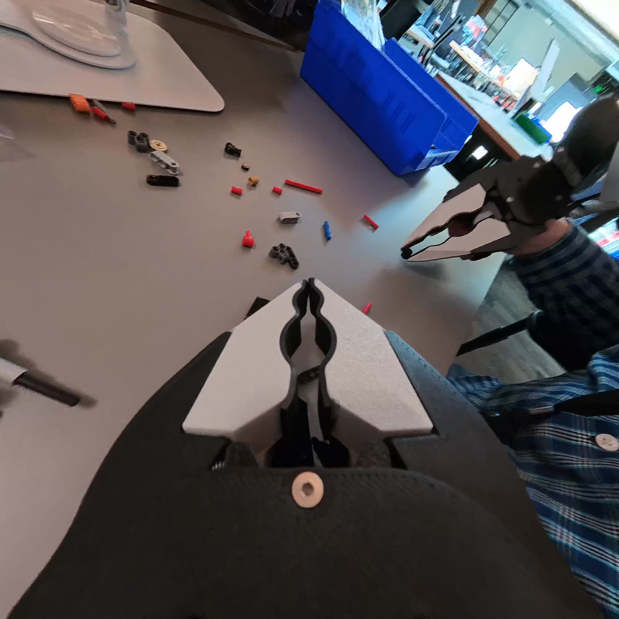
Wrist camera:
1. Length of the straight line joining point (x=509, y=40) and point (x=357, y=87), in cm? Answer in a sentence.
The distance separating point (x=509, y=40) and point (x=357, y=87) is roughly 653.9cm.
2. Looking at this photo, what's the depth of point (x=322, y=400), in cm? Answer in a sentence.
The distance from the camera to point (x=322, y=400) is 7.2cm.
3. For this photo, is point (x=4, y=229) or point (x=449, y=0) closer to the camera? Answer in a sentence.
For point (x=4, y=229) versus point (x=449, y=0), closer to the camera is point (x=4, y=229).
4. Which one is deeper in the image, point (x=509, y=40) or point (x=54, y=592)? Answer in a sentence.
Between point (x=509, y=40) and point (x=54, y=592), the one that lies farther from the camera is point (x=509, y=40).
